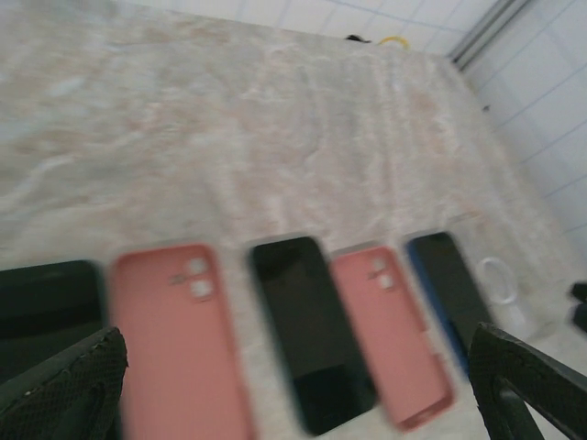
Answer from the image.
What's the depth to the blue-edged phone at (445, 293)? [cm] Its depth is about 35.5 cm.
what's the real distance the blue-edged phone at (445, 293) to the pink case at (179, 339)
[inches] About 10.0 in apart.
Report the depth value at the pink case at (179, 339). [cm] I'd say 24.2 cm.
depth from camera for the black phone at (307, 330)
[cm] About 27.8 cm.
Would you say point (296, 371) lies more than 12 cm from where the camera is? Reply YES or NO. YES
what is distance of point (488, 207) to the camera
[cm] Estimated at 47.2 cm.
